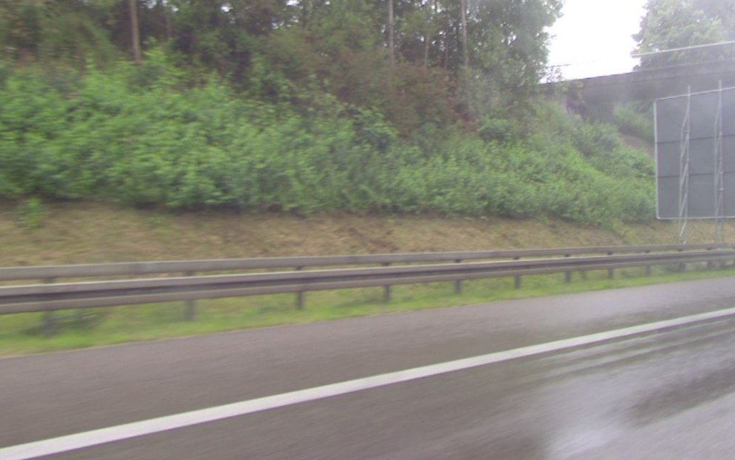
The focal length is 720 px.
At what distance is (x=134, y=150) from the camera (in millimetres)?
14807

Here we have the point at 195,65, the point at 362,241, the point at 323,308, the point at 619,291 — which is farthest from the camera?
the point at 195,65

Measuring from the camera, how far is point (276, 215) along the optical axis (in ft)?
54.4

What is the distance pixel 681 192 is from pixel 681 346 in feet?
61.6

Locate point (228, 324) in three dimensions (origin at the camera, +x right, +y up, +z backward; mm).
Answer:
(-1909, -1240, -9742)

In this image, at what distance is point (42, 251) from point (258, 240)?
476cm

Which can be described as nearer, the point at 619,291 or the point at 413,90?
the point at 619,291

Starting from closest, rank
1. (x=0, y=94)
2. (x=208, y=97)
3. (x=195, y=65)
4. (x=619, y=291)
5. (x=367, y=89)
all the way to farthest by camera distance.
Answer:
(x=0, y=94)
(x=619, y=291)
(x=208, y=97)
(x=195, y=65)
(x=367, y=89)

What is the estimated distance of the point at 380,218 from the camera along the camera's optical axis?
18833 mm

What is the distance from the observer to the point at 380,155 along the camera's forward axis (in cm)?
2118

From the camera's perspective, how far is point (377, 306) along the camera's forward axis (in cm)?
1190

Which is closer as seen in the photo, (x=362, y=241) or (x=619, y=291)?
(x=619, y=291)

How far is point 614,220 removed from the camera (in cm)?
2688

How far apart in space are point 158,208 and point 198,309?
138 inches

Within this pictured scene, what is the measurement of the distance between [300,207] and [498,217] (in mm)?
7823

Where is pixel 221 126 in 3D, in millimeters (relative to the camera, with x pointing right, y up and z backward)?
(-3743, 2558, -18090)

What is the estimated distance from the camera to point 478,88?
32316mm

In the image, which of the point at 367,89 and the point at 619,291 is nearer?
the point at 619,291

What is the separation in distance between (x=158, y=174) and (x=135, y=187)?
56 cm

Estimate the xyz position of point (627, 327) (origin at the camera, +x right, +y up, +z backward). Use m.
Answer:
(3.55, -1.29, -10.07)

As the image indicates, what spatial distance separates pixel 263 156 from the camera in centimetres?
1703

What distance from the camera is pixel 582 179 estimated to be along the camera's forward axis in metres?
31.0

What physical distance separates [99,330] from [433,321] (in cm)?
465
